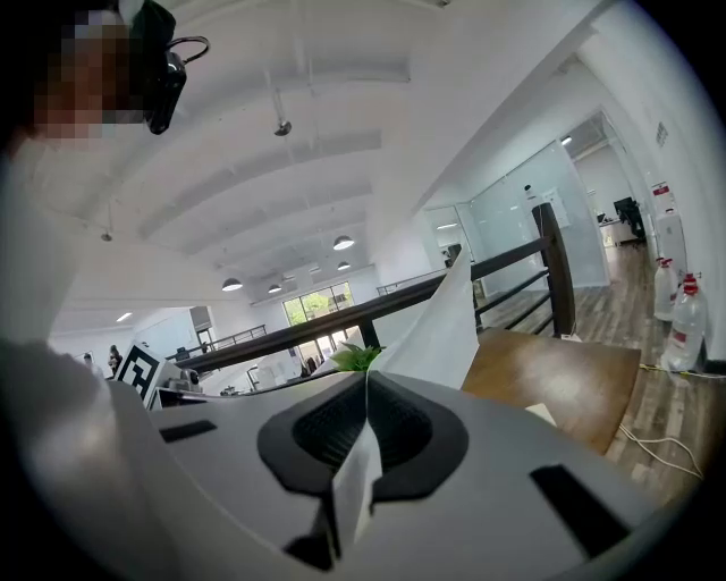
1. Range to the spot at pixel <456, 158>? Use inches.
About 62 in
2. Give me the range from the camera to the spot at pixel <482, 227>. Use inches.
About 138 in
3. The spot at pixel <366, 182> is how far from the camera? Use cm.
About 368 cm
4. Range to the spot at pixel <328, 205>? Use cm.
About 407 cm
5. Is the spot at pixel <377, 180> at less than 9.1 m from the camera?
Yes
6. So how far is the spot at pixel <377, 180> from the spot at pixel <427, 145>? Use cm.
About 210 cm
